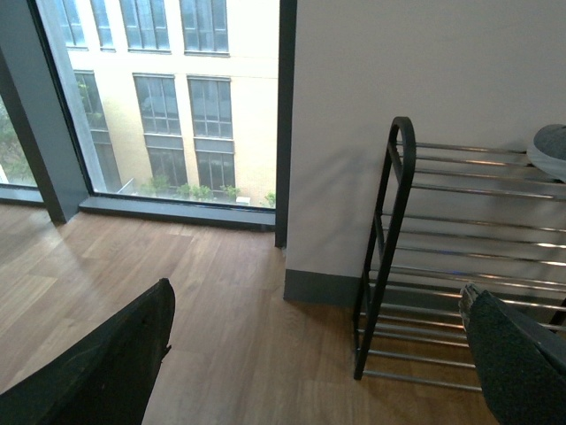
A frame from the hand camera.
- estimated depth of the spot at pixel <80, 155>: 119 cm
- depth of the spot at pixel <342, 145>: 59 cm
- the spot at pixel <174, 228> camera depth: 118 cm
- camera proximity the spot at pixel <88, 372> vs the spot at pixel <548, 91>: the spot at pixel <88, 372>
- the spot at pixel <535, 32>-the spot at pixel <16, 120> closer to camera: the spot at pixel <535, 32>
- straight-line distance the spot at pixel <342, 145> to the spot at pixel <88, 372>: 56 cm
